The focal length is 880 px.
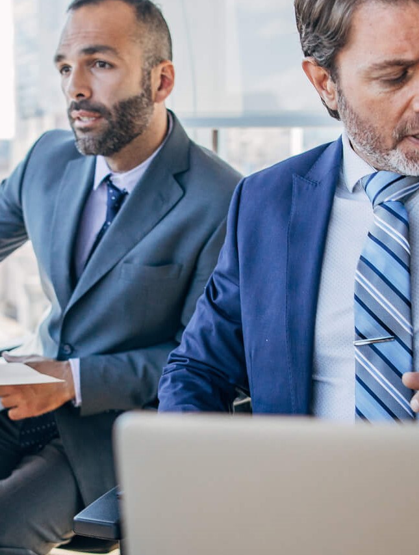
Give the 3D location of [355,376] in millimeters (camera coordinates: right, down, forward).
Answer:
(243, 164, 1457)

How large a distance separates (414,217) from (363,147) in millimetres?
167

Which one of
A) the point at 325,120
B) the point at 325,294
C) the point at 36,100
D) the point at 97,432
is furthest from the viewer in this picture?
the point at 36,100

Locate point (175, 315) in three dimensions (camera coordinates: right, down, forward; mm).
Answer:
(-81, 91, 2095)

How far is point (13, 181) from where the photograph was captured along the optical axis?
7.87ft

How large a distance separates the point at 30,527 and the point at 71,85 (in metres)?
1.08

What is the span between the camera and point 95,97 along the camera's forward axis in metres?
2.24

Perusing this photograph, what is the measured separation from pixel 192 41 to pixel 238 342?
1.28m

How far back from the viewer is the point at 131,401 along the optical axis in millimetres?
1986

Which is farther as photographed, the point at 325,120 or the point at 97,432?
the point at 325,120

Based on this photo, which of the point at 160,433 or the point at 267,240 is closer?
the point at 160,433

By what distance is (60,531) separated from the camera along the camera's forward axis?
6.27 ft

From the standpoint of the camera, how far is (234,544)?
0.61m

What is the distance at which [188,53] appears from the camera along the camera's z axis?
265 cm

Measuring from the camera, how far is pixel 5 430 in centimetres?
217

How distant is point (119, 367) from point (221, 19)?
1159 millimetres

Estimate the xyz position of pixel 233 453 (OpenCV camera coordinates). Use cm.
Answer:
(2, 12, 59)

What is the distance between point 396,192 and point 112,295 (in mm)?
809

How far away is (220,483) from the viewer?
0.60 m

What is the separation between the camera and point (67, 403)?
2.02 m

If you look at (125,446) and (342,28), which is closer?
(125,446)

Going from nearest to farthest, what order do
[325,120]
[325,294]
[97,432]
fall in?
[325,294]
[97,432]
[325,120]

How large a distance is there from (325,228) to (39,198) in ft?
3.30
